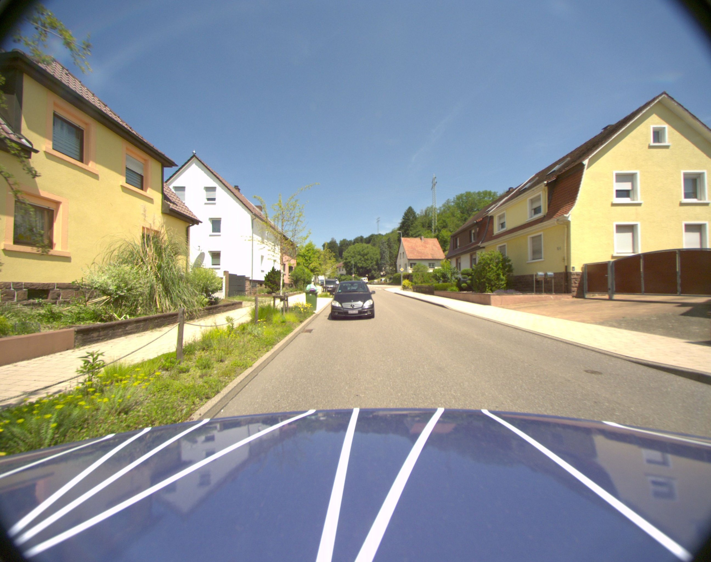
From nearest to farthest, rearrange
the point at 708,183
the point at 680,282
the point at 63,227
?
1. the point at 63,227
2. the point at 680,282
3. the point at 708,183

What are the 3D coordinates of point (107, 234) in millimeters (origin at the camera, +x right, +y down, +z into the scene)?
(-8792, -1736, 8789)

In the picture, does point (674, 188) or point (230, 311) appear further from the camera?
point (674, 188)

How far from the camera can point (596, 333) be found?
673cm

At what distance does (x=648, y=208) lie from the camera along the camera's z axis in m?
12.5

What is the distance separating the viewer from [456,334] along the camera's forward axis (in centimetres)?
742

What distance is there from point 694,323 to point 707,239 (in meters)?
10.9

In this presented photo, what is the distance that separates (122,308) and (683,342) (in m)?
14.1

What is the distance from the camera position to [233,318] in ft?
34.1

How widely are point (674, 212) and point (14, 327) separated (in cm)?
2451

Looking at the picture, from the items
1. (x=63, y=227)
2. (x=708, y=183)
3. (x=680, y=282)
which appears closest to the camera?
(x=63, y=227)

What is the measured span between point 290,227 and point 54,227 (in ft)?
21.8

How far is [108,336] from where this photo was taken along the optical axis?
19.1 feet

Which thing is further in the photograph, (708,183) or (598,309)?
(708,183)

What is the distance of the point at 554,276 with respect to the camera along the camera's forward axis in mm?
13627

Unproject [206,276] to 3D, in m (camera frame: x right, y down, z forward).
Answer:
(-6.48, -0.31, 10.76)

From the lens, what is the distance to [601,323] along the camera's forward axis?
7.72 m

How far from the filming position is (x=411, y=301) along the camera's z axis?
739 inches

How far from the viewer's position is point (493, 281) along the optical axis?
51.7 ft

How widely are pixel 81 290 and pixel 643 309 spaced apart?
57.8ft

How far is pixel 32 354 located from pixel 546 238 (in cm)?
1973

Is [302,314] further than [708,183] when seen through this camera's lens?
No

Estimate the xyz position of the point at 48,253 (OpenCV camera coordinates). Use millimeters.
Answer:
(-8947, -890, 7254)
